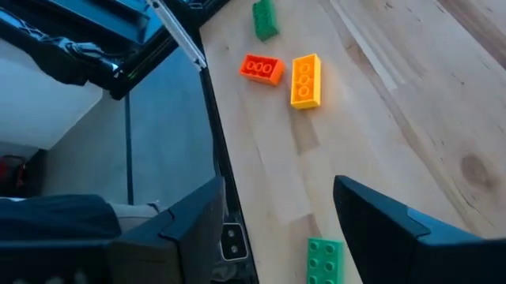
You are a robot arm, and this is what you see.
Q1. Current distance from fingertips to the yellow block seen at [306, 72]? In millimeters, please. No need to be exact.
A1. About 250 mm

Q2. What left-right shift would put the TCP in line with the small green studded plastic brick seen at [324, 248]? In millimeters, please. No need to be exact.
A2. Right: 55 mm

Q3. Looking at the image, how far left or right of the fingertips is the orange block seen at [262, 69]? In millimeters, please. No need to be exact.
A3. Left: 4 mm

Q4. From the wrist cam's point of view, where is the green block seen at [264, 13] relative to the gripper's aim, horizontally and vertically? In millimeters, please. No need to be exact.
A4. Left: 1 mm, up: 106 mm

